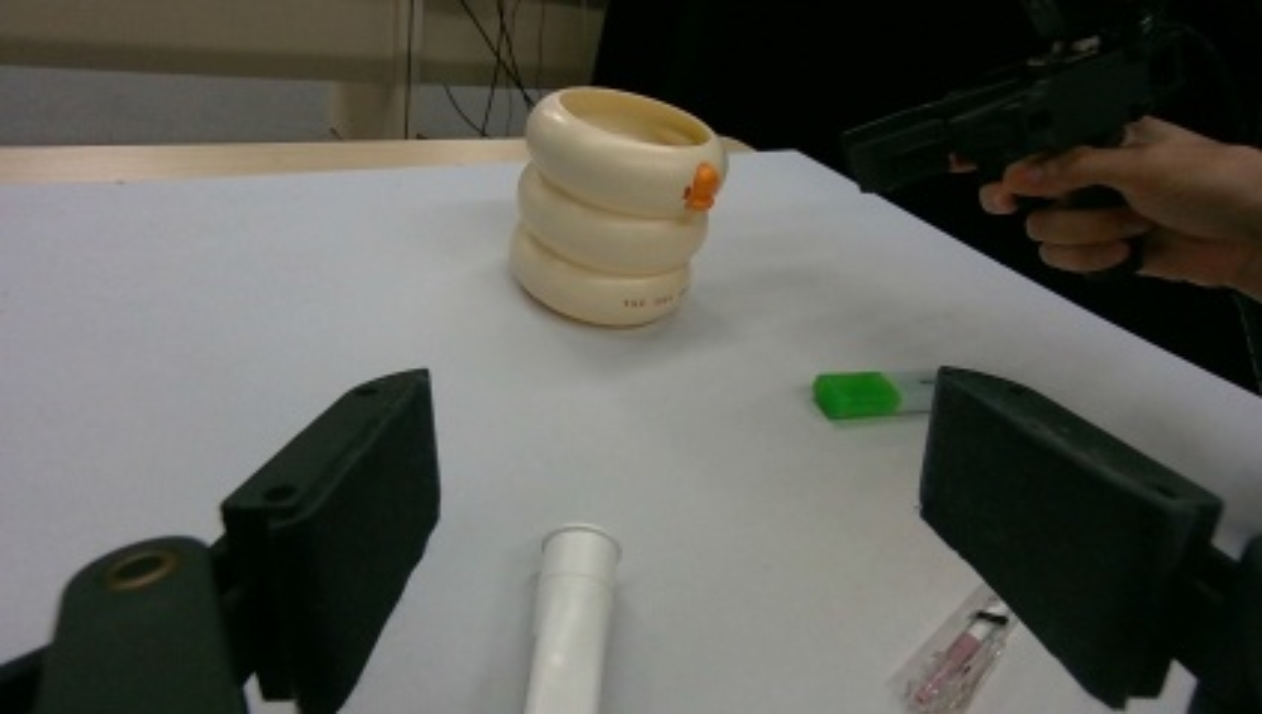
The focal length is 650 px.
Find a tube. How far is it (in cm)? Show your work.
Pixel: (572, 623)
Endpoints: (533, 616), (607, 624)
Size in pixels = √((607 − 533)² + (624 − 616)²) = 74 px
True size ≈ 2.1 cm
Depth = focal length × true size ÷ size in pixels = 650 × 2.1 ÷ 74 = 18.4 cm
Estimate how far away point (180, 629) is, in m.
0.05
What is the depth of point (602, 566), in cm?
19.9
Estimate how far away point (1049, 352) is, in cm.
44.9
